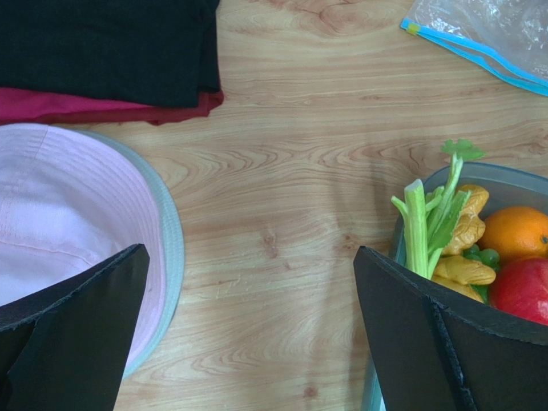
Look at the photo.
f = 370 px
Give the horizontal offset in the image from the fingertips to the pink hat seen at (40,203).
Left by 5.6 in

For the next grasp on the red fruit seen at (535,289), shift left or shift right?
Right

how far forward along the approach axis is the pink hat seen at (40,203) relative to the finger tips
~3.1 in

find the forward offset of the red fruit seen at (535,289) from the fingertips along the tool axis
~3.1 in

